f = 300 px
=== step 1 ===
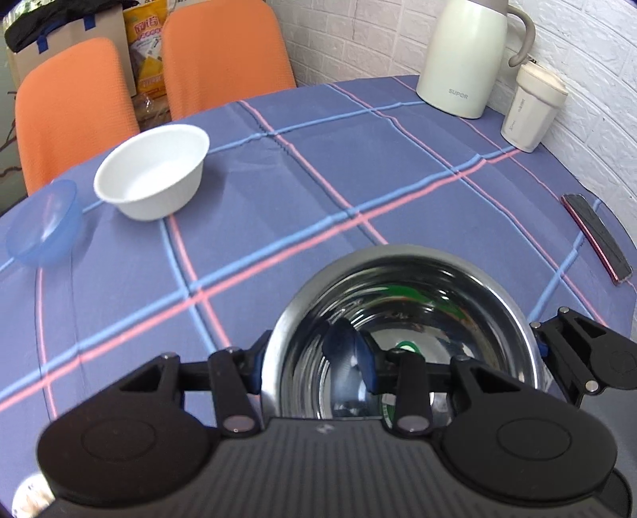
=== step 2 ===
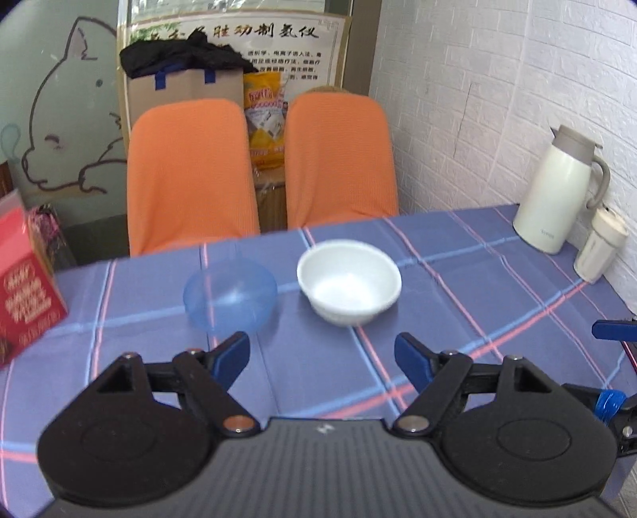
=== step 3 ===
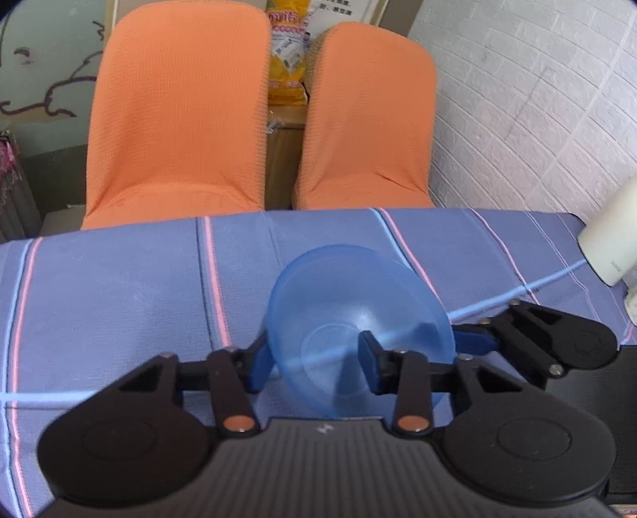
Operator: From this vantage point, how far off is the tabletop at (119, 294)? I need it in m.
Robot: I'd say 0.144 meters.
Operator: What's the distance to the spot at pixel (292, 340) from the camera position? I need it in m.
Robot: It's 0.133 meters away.
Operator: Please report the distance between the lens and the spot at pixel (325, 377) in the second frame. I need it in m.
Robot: Somewhere near 0.267 meters.
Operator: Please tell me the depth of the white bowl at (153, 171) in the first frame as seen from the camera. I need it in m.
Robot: Roughly 0.249 meters.
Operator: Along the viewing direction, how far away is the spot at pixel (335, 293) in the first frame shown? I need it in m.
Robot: 0.131 meters, roughly.
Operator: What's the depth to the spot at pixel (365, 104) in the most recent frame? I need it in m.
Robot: The spot at pixel (365, 104) in the most recent frame sits about 0.595 meters away.
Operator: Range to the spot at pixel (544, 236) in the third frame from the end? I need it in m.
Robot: 0.263 meters.
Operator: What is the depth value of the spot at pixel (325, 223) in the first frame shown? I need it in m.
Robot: Approximately 0.241 meters.
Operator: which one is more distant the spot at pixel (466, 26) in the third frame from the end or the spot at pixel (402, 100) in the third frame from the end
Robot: The spot at pixel (402, 100) in the third frame from the end sits farther back.
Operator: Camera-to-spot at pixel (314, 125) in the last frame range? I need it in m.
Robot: Its depth is about 0.571 meters.
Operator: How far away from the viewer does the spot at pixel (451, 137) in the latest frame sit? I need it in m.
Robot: Its depth is about 0.803 meters.
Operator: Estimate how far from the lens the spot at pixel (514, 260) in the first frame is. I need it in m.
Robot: I'd estimate 0.241 meters.
